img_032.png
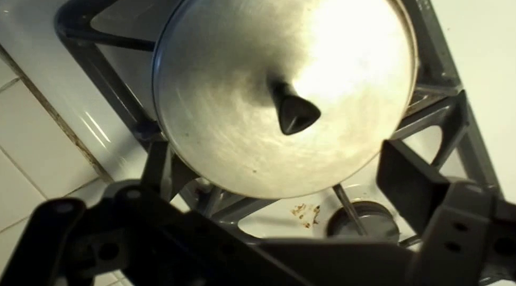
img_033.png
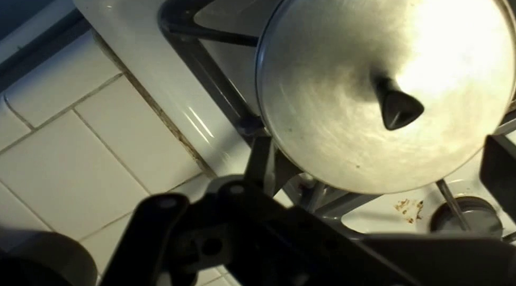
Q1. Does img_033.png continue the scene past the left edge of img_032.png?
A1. yes

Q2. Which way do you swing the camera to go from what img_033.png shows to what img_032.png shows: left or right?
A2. right

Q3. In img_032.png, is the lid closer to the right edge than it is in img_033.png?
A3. no

